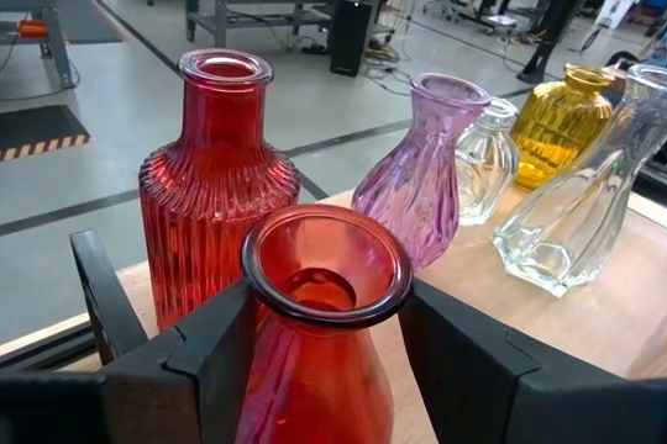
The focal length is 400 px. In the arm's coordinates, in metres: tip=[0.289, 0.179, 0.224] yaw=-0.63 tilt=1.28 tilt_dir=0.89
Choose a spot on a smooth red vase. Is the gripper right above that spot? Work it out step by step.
Smooth red vase: at (318, 323)
Spot straight below the gripper: (334, 295)
Gap right in the picture ≈ -0.007 m
Gap up in the picture ≈ -0.019 m
Picture right, in the arm's axes = (cos(yaw), sin(yaw)) = (cos(-0.63), sin(-0.63)) = (0.808, -0.589)
Picture up, in the arm's axes = (-sin(yaw), cos(yaw)) = (0.589, 0.808)
Move = gap right × picture right + gap up × picture up = -0.007 × (0.808, -0.589) + (-0.019) × (0.589, 0.808) = (-0.017, -0.011) m
Goal = tip + move = (0.289, 0.179) + (-0.017, -0.011) = (0.272, 0.168) m
Distance to move = √((-0.017)² + (-0.011)²) = 0.02025 m
Lined up (within 0.02 m)? 0.02025 ≥ 0.02, so no
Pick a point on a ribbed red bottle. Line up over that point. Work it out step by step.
Ribbed red bottle: at (215, 185)
Spot straight below the gripper: (334, 295)
Gap right in the picture ≈ -0.038 m
Gap up in the picture ≈ 0.038 m
Picture right, in the arm's axes = (cos(yaw), sin(yaw)) = (cos(-0.63), sin(-0.63)) = (0.808, -0.589)
Picture up, in the arm's axes = (-sin(yaw), cos(yaw)) = (0.589, 0.808)
Move = gap right × picture right + gap up × picture up = -0.038 × (0.808, -0.589) + 0.038 × (0.589, 0.808) = (-0.008, 0.053) m
Goal = tip + move = (0.289, 0.179) + (-0.008, 0.053) = (0.281, 0.232) m
Distance to move = √((-0.008)² + 0.053²) = 0.054 m
Lined up to begin with (within 0.02 m)? 0.054 ≥ 0.02, so no
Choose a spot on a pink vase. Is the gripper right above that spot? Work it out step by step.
Pink vase: at (419, 173)
Spot straight below the gripper: (334, 295)
Gap right in the picture ≈ 0.052 m
Gap up in the picture ≈ 0.097 m
Picture right, in the arm's axes = (cos(yaw), sin(yaw)) = (cos(-0.63), sin(-0.63)) = (0.808, -0.589)
Picture up, in the arm's axes = (-sin(yaw), cos(yaw)) = (0.589, 0.808)
Move = gap right × picture right + gap up × picture up = 0.052 × (0.808, -0.589) + 0.097 × (0.589, 0.808) = (0.099, 0.048) m
Goal = tip + move = (0.289, 0.179) + (0.099, 0.048) = (0.388, 0.227) m
Distance to move = √(0.099² + 0.048²) = 0.110 m
Lined up (within 0.02 m)? 0.110 ≥ 0.02, so no
